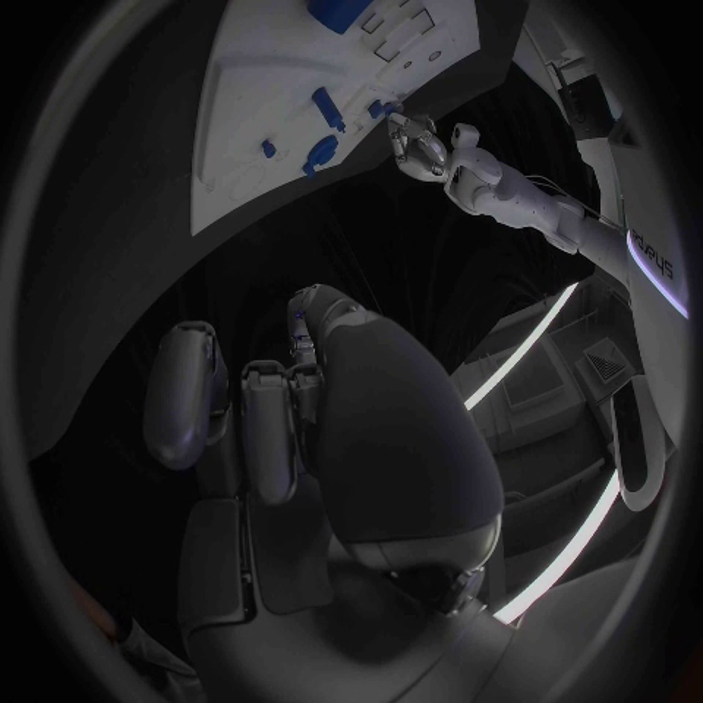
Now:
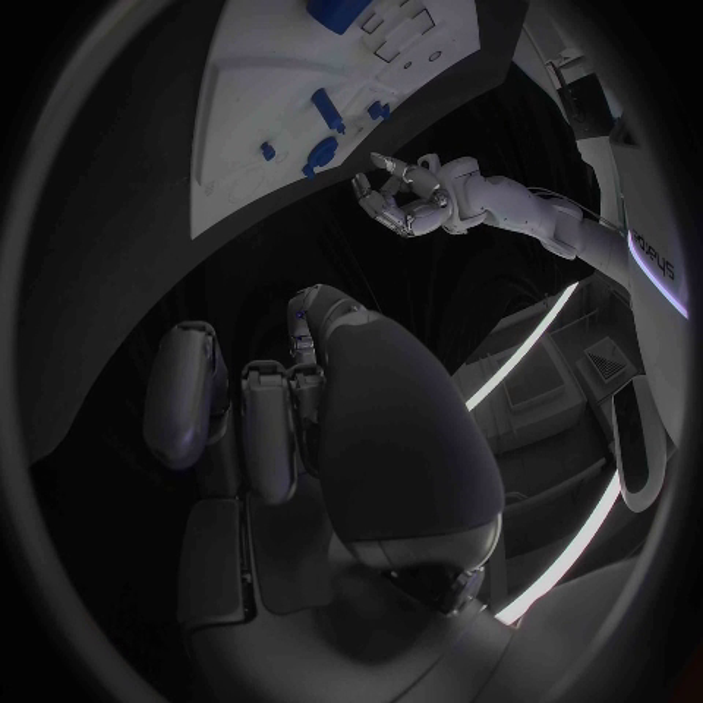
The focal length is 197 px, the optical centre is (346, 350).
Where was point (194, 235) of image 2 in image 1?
[194, 231]
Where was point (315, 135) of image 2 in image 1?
[315, 133]
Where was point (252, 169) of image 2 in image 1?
[253, 166]
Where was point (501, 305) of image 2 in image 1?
[500, 305]
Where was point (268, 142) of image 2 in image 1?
[269, 140]
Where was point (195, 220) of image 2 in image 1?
[196, 217]
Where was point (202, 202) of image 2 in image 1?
[203, 199]
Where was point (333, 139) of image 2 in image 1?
[333, 138]
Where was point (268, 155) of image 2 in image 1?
[269, 153]
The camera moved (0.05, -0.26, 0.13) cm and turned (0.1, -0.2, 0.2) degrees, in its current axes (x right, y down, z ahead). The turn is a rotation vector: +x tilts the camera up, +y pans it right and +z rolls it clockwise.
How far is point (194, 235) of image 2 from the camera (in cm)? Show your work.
Match in image 1: (194, 231)
Lens distortion: too large to triangulate
Depth ~ 21.1 cm
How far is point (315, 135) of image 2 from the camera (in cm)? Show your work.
Match in image 1: (315, 133)
Lens distortion: too large to triangulate
Depth ~ 22.8 cm
